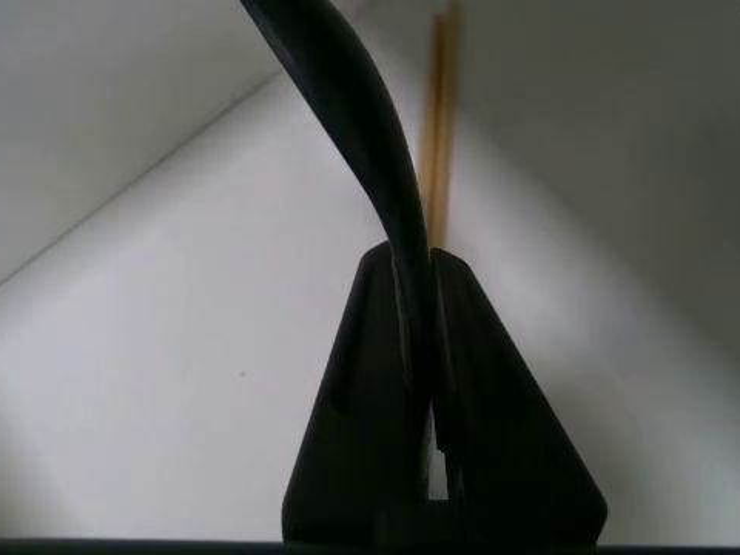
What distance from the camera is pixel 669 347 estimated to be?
0.695 ft

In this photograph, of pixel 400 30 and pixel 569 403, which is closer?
pixel 569 403

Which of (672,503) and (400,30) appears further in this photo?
(400,30)

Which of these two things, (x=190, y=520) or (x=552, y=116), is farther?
(x=552, y=116)

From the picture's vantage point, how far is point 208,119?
0.233 m

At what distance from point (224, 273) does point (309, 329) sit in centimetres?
4.6

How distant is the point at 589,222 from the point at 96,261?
0.225m

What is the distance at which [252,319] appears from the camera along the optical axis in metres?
0.218

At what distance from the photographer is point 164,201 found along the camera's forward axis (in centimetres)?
23.4

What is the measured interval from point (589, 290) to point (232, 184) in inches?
6.64

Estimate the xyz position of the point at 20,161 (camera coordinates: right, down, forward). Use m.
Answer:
(-0.125, -0.042, 0.182)

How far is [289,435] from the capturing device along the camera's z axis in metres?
0.204

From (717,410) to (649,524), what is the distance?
0.054 metres

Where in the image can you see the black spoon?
(339, 93)

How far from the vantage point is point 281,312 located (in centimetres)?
21.8

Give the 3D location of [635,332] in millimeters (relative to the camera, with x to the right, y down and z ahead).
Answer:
(114, 24, 215)

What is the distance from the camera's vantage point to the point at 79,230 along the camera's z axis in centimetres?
23.3

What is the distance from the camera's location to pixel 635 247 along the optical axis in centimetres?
22.6

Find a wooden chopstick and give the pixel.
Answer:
(437, 108)
